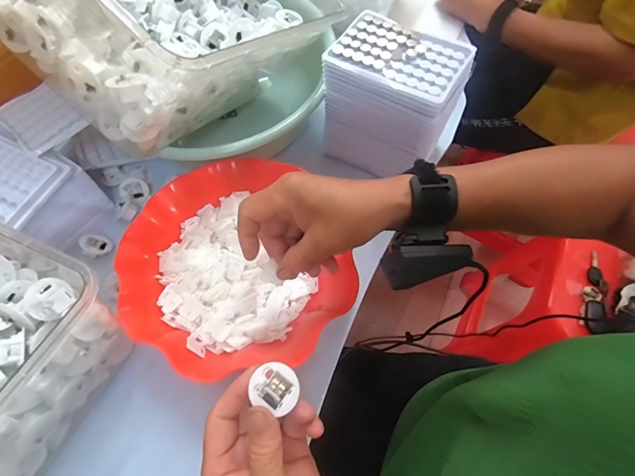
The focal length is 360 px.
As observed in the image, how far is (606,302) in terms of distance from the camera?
0.635 meters

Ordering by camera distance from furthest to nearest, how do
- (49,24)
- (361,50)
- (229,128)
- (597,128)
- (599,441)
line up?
(597,128), (229,128), (361,50), (49,24), (599,441)

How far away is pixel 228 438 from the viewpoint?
9.26 inches

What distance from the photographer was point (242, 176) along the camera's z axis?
405mm

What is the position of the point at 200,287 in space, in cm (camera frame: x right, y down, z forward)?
(-12.0, 5.0, 36.9)

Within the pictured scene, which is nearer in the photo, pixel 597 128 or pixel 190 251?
pixel 190 251

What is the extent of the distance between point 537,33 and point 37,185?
71.5 centimetres

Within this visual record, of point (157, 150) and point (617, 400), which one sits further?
point (157, 150)

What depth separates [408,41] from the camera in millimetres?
371

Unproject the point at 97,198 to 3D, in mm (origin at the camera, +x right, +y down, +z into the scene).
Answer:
(-257, -46, 419)

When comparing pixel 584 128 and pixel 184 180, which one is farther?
pixel 584 128

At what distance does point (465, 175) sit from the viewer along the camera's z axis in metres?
0.272

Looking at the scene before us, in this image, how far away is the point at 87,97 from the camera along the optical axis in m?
0.314

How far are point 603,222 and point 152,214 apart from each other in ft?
1.339

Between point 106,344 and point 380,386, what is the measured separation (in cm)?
35.1

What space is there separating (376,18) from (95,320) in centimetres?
39.7

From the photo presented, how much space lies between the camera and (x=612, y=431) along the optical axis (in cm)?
19.7

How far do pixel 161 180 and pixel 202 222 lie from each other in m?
0.114

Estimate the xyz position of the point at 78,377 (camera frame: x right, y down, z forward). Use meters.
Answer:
(-0.196, 0.115, 0.295)

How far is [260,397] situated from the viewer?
0.751ft

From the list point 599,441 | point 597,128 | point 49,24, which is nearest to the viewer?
point 599,441

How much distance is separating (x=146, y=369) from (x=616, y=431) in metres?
0.376

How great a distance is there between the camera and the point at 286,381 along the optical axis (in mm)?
242
